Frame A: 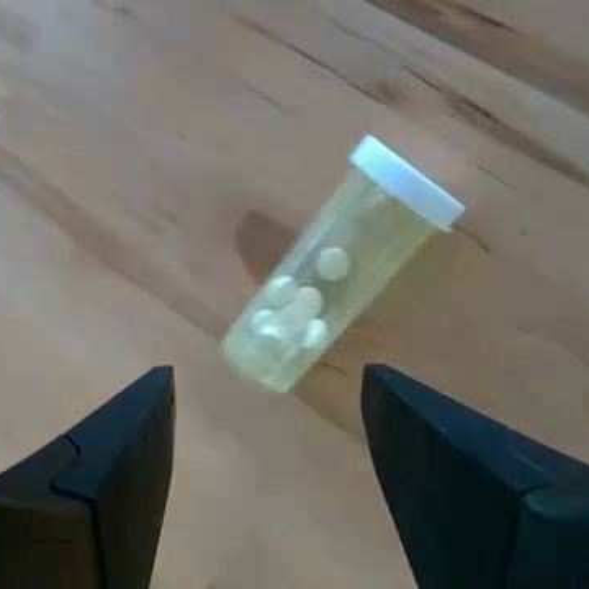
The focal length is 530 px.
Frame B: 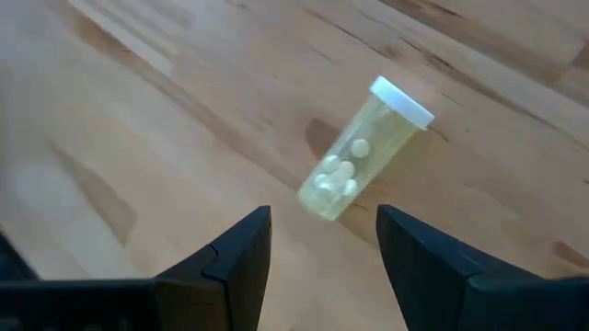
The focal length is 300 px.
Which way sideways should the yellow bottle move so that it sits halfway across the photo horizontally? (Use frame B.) left
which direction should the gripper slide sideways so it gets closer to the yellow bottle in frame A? right
